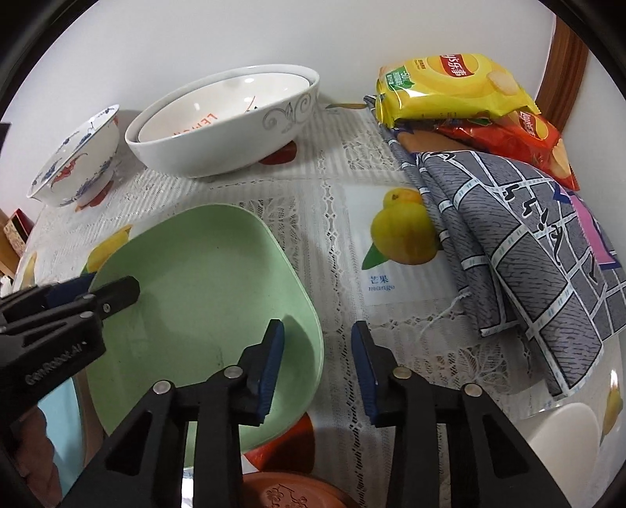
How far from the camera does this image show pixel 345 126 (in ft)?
0.786

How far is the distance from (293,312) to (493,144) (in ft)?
0.896

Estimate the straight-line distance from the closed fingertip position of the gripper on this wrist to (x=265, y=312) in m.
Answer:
0.033

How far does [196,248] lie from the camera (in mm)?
147

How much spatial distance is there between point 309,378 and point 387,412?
0.041 meters

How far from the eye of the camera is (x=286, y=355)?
11.5cm

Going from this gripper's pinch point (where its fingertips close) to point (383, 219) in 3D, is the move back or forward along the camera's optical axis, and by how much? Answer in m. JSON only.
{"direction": "forward", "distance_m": 0.035}

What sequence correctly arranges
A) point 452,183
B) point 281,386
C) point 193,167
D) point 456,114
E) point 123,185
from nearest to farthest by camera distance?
1. point 281,386
2. point 452,183
3. point 193,167
4. point 456,114
5. point 123,185

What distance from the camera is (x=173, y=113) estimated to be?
202 millimetres

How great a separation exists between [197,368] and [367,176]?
0.191 m

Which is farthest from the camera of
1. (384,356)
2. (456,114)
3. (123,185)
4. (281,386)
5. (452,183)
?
(123,185)

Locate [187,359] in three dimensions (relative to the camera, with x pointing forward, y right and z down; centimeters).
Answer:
(11.9, -7.6, 5.5)

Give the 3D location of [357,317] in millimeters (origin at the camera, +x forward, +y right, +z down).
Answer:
(133, 22, 29)

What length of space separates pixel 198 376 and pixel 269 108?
17.2 centimetres

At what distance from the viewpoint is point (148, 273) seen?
0.448 ft

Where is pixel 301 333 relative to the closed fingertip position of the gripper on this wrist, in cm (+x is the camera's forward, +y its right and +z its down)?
(-2.1, -0.9, -0.5)

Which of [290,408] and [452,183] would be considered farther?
[452,183]

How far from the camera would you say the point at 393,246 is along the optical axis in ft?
0.514

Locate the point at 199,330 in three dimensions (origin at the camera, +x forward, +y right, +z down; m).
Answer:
(0.128, -0.071, 0.038)

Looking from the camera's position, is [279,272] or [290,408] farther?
[279,272]

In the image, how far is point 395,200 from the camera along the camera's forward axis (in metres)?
0.169

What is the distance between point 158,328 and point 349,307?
12.2cm

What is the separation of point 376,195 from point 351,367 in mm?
124

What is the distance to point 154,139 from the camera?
0.181 meters

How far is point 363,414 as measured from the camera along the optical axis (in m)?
0.107

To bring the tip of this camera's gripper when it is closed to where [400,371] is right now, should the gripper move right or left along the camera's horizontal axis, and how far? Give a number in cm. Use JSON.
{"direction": "right", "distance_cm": 2.8}

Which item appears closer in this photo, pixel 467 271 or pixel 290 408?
pixel 290 408
